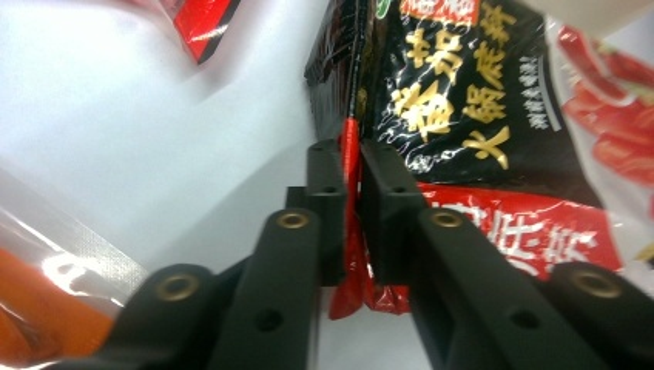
Input: 20 cm — is pixel [360, 290] closer than that to the camera?
Output: Yep.
Input: Is pixel [589, 227] less than 20 cm away from where the picture was taken?
Output: Yep.
Input: How long would a straight line from pixel [616, 353] to pixel [375, 91] be?
Output: 8.7 cm.
Input: From where this photo was taken, how far away is pixel [375, 91]?
Output: 11.0 cm.
Input: In this picture, how far from the camera is pixel [315, 28]?
Output: 14.4 cm.
Input: I'd like the distance from the camera to pixel [411, 28].
Output: 12.0 cm.
Input: What's farther from the viewpoint: pixel [494, 232] or pixel [616, 353]?
Output: Pixel [494, 232].
